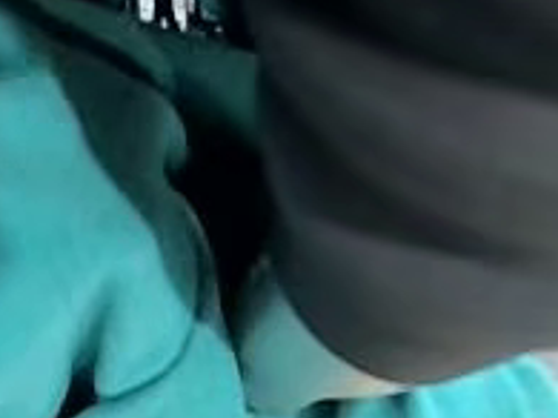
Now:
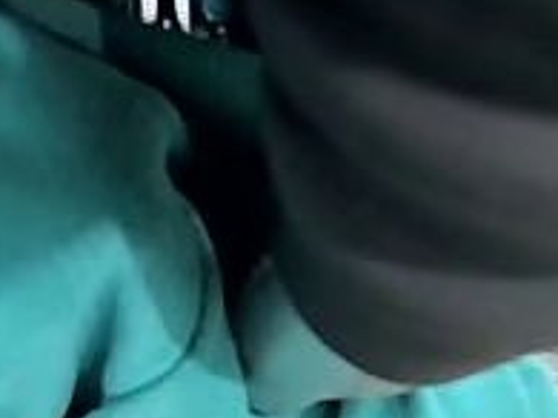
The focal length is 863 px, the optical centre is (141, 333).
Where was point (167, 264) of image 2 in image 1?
moved
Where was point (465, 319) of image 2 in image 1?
on the gripper
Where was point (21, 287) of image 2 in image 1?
moved
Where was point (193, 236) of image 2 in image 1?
on the gripper
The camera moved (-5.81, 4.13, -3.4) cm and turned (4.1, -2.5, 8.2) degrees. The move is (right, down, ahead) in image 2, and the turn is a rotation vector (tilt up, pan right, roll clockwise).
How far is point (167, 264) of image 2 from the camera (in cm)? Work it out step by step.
Same point in image 1: it moved, so can't triangulate
Depth by eye ≈ 8.4 cm
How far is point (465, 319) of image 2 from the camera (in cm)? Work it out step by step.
Same point in image 1: it moves with the camera, so can't triangulate
Depth by eye ≈ 7.9 cm
